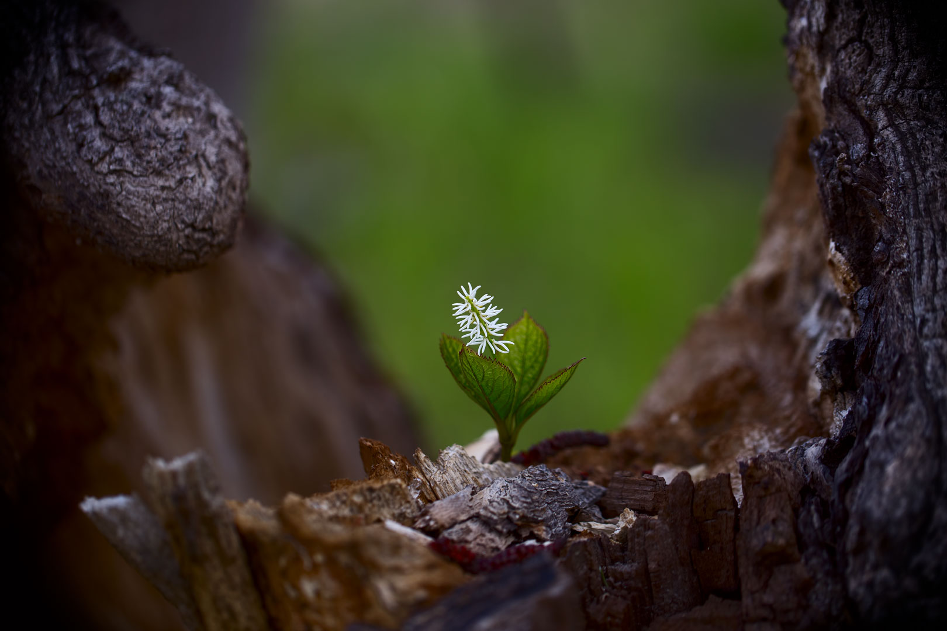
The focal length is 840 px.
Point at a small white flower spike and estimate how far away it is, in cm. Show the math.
Pixel: (479, 321)
Endpoints: (460, 285), (498, 352)
Apparent span = √((498 - 460)² + (352 - 285)²) = 77 px
Real span ≈ 2.6 cm
Distance = focal length × real span / apparent span = 840 × 2.6 / 77 = 28.4 cm
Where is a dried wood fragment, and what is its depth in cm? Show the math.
Pixel: (510, 510)
Endpoints: (417, 527), (602, 491)
Apparent span = √((602 - 417)² + (527 - 491)²) = 188 px
Real span ≈ 6.0 cm
Distance = focal length × real span / apparent span = 840 × 6.0 / 188 = 26.8 cm
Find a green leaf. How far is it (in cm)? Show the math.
Pixel: (525, 354)
Endpoints: (518, 405), (528, 313)
Apparent span = √((528 - 518)² + (405 - 313)²) = 93 px
Real span ≈ 3.3 cm
Distance = focal length × real span / apparent span = 840 × 3.3 / 93 = 29.8 cm
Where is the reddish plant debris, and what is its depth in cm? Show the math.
Pixel: (493, 559)
Endpoints: (431, 548), (562, 548)
Apparent span = 562 - 431 = 131 px
Real span ≈ 3.8 cm
Distance = focal length × real span / apparent span = 840 × 3.8 / 131 = 24.4 cm
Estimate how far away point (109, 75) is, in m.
0.304
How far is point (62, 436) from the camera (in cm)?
40.1
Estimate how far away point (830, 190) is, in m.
0.287
